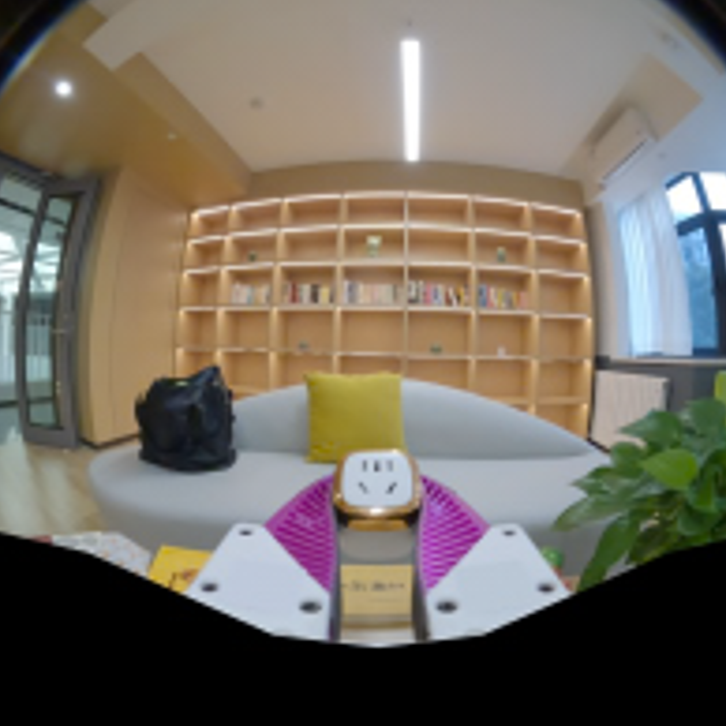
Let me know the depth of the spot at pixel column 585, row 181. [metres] 2.117
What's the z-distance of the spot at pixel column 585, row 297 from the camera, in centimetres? 240.5
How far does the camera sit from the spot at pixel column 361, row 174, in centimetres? 253.0
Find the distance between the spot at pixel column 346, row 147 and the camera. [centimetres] 232.0
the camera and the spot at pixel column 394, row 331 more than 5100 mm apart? no
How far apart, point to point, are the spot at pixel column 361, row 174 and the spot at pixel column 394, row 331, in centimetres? 142.9
